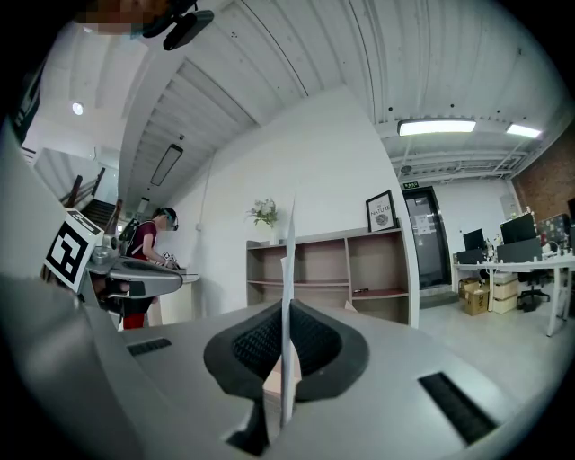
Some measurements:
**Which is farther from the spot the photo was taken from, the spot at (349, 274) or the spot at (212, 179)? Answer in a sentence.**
The spot at (212, 179) is further away.

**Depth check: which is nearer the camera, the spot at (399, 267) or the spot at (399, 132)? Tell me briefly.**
The spot at (399, 267), I think.

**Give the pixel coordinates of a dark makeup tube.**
I can't answer that: there isn't a dark makeup tube in the photo.

